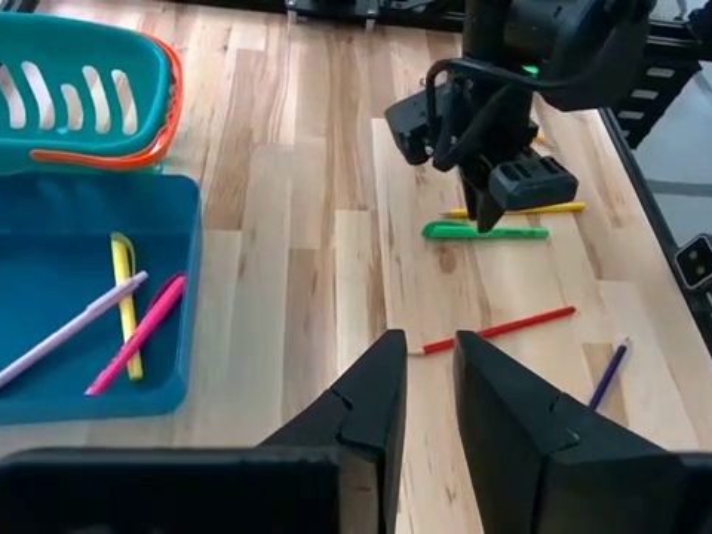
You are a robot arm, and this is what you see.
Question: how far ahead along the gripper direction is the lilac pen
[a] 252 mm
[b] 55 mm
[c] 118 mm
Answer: [a]

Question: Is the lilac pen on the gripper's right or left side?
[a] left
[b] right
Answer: [a]

